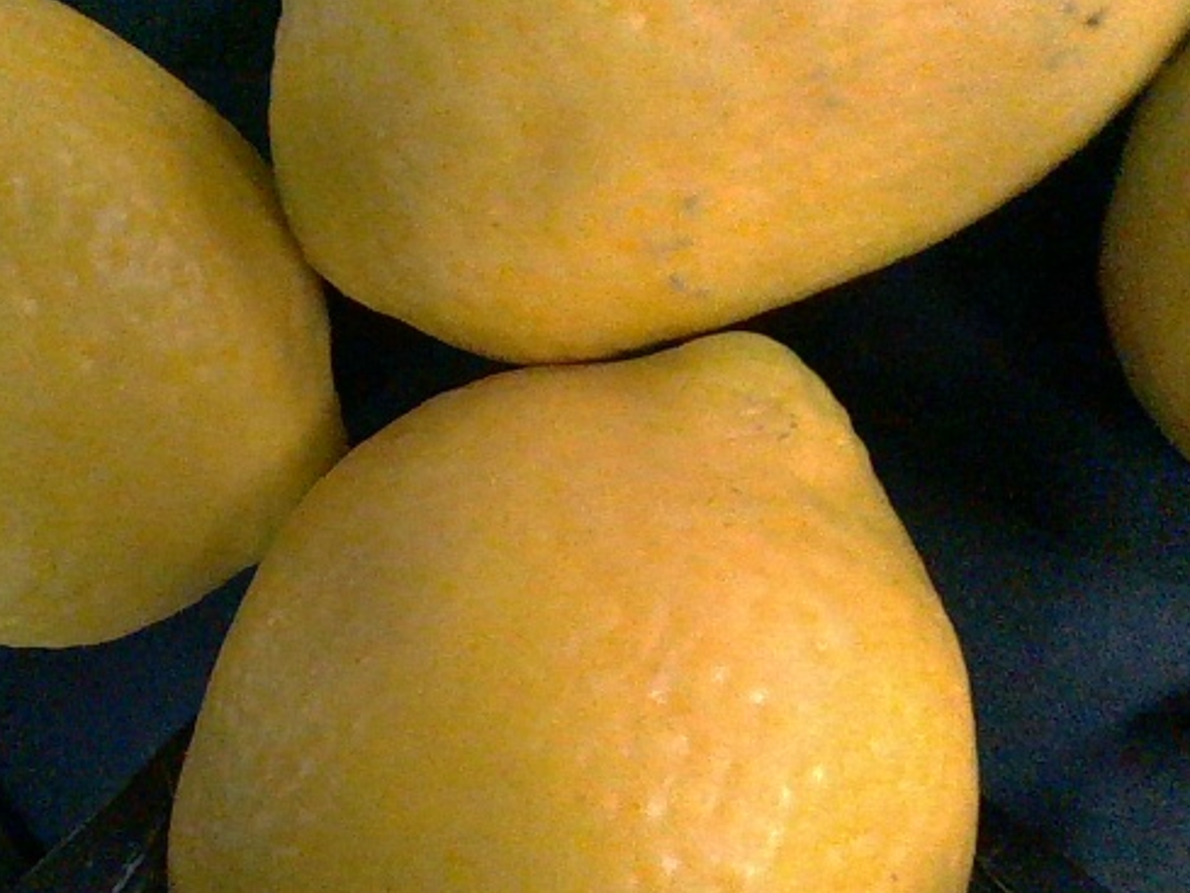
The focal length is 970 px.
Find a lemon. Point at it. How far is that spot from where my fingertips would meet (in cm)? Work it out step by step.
Where the fingertips would meet: at (534, 755), depth ≈ 10.0 cm
Lemon: at (616, 147), depth ≈ 6.1 cm
Ahead = object depth - fingertip depth = 6.1 - 10.0 = -3.9 cm
Right of the fingertips ≈ 0.2 cm
Down from the fingertips ≈ -4.7 cm
Straight-line distance = √(ahead² + right² + down²) = √((-3.9)² + 0.2² + (-4.7)²) = 6.1 cm
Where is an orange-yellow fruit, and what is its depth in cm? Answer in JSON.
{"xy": [580, 792], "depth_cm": 5.7}
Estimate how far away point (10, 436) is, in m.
0.073
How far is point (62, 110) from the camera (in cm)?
7.1
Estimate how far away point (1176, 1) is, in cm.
6.0
